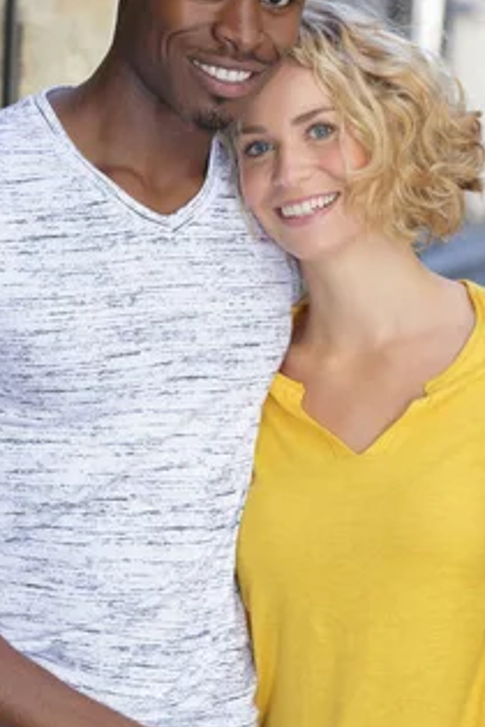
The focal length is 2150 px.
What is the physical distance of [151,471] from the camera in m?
2.02

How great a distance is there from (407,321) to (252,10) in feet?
1.44

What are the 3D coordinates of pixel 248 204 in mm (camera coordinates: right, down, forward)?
(6, -164, 2231)

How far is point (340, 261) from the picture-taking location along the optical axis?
234 cm

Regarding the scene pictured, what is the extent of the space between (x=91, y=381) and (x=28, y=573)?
19 centimetres

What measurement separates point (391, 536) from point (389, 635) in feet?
0.33

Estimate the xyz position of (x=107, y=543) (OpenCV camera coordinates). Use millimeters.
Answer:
(-126, 168, 2004)

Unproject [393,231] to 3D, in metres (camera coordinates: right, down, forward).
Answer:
(0.17, -0.14, 2.36)

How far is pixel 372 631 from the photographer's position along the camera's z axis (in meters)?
2.19

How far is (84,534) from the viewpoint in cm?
200

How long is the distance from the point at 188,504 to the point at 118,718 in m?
0.22

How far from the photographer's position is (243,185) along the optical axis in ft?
7.33

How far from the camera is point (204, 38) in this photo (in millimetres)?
2098

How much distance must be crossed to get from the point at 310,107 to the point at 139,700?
0.67 metres

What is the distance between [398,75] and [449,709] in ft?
2.22

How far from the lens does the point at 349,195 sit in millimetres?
2309

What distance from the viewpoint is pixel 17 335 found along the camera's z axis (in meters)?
1.96

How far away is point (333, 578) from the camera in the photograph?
86.7 inches
